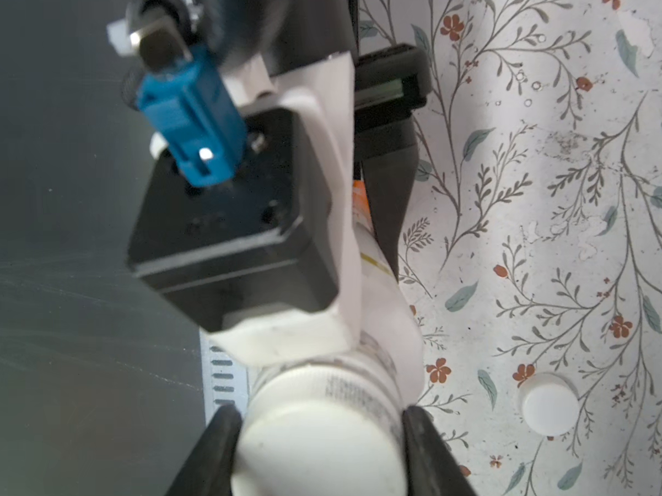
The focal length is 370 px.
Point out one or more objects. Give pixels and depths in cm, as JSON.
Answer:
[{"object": "white cap", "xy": [317, 474], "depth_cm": 7.8}]

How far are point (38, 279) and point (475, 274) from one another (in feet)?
1.211

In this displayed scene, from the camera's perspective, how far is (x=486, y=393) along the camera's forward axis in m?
0.298

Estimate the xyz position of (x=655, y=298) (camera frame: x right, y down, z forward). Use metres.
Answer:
(0.230, 0.032, 0.273)

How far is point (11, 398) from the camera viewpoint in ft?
1.141

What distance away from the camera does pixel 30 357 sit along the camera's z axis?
1.107 feet

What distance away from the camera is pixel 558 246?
272mm

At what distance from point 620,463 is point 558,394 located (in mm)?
76

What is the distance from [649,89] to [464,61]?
123 millimetres

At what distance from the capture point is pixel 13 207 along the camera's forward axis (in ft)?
1.025

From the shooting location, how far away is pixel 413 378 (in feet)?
0.375

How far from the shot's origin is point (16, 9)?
0.281 metres

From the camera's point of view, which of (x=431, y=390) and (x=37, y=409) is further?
(x=37, y=409)

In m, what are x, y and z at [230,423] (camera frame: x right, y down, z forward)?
(-0.022, 0.035, 0.081)

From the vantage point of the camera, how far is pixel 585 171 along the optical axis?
26.1 cm

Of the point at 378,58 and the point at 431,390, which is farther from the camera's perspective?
the point at 431,390

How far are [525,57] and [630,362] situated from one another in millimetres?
220

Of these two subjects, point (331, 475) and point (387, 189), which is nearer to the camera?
point (331, 475)
